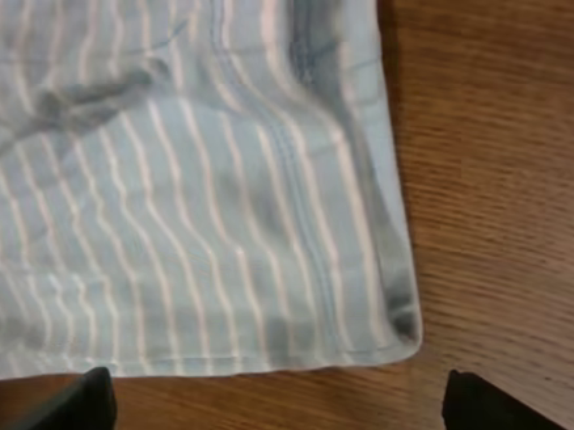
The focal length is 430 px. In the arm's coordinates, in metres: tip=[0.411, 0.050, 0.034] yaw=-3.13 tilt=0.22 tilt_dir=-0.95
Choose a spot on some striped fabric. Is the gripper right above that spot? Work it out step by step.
Striped fabric: pixel (140, 223)
Where the gripper would land: (307, 308)
Error right in the image: about -0.055 m
Error up in the image: about 0.026 m
Image right, in the arm's axes = (cos(yaw), sin(yaw)) = (cos(-3.13), sin(-3.13)) = (-1.000, -0.012)
Image up, in the arm's axes = (-sin(yaw), cos(yaw)) = (0.012, -1.000)
Move = error right * image right + error up * image up = -0.055 * (-1.000, -0.012) + 0.026 * (0.012, -1.000) = (0.055, -0.025) m
New position = tip + move = (0.411, 0.050) + (0.055, -0.025) = (0.466, 0.025) m
Distance to move = sqrt(0.055^2 + (-0.025)^2) = 0.060 m
Lined up (within 0.02 m)? 0.060 >= 0.02, so no
